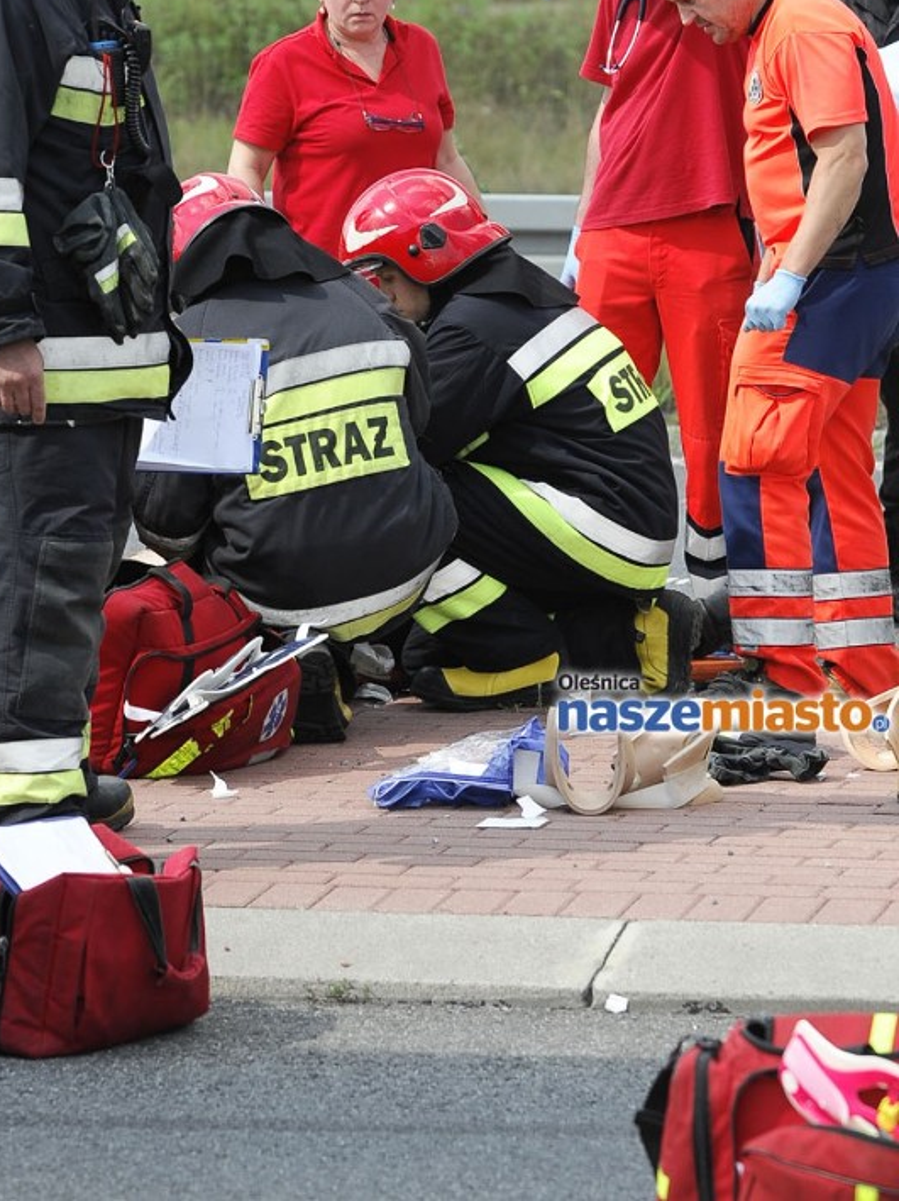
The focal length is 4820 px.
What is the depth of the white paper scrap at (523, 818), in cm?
994.5
